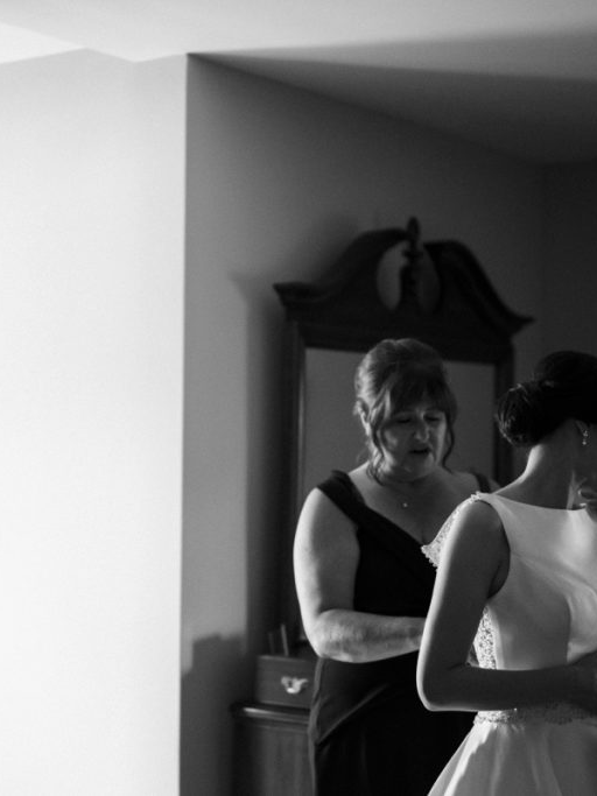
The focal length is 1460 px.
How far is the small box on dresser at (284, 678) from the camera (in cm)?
355.9
